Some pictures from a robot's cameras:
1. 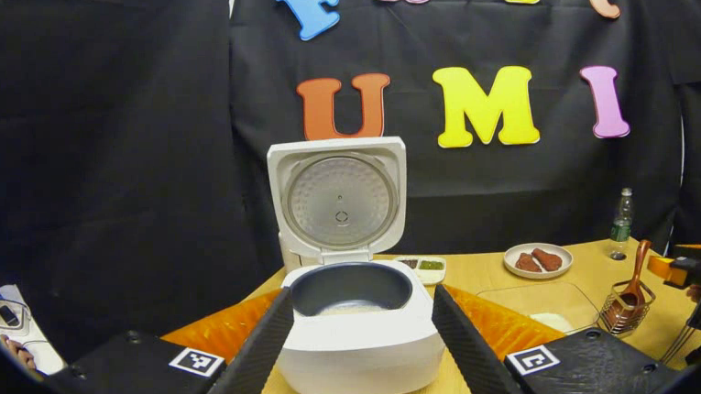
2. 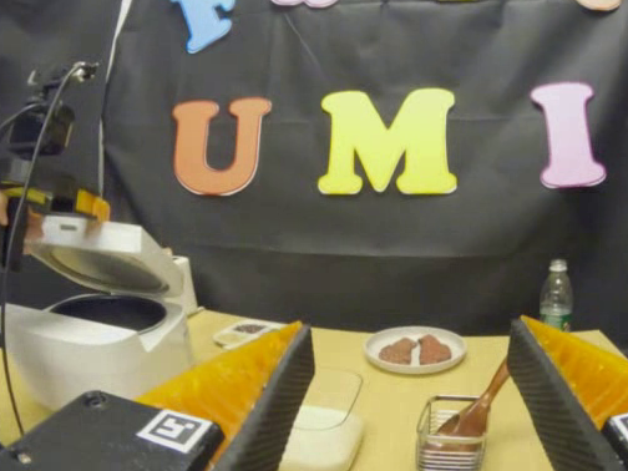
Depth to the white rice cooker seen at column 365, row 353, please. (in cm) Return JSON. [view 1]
{"result_cm": 26.5}

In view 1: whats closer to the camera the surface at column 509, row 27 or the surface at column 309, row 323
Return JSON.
{"result": "surface at column 309, row 323"}

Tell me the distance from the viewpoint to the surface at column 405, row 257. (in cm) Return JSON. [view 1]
{"result_cm": 82.0}

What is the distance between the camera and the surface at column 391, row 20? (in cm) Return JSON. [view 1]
{"result_cm": 81.6}

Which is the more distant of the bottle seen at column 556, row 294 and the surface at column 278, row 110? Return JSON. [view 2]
{"result": "surface at column 278, row 110"}

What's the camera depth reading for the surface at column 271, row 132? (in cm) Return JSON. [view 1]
{"result_cm": 95.6}

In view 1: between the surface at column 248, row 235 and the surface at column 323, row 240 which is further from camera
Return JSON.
{"result": "surface at column 248, row 235"}

